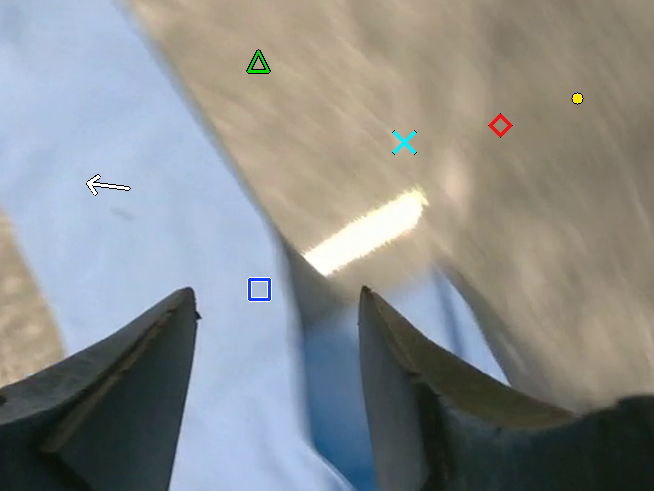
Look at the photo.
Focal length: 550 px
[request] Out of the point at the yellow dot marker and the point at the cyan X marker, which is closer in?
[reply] Going with the point at the yellow dot marker.
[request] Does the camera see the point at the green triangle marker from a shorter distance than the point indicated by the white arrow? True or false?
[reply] true
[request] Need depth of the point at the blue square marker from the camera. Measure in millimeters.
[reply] 264 mm from the camera.
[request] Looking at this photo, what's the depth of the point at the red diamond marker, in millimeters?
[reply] Close to 205 mm.
